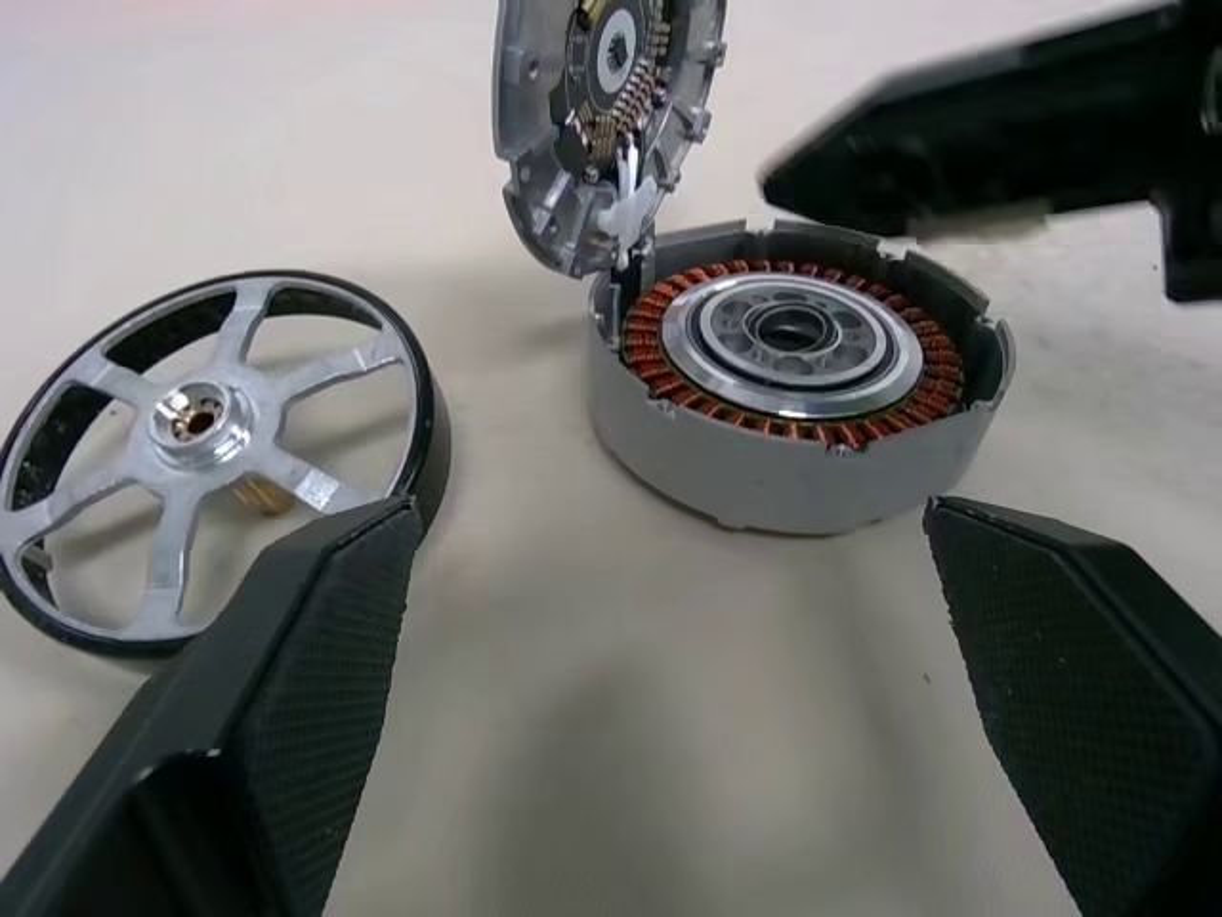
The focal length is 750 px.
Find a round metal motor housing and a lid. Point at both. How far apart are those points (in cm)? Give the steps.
Round metal motor housing: pixel (749, 478), depth ≈ 14.6 cm
Lid: pixel (600, 81), depth ≈ 15.3 cm
Difference in the image plane ≈ 8.7 cm
Depth difference = 15.3 - 14.6 = 0.7 cm
Distance = √(difference in the image plane² + depth difference²) = √(8.7² + 0.7²) = 8.7 cm
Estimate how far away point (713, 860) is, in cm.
10.8
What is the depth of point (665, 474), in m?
0.16
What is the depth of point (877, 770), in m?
0.11
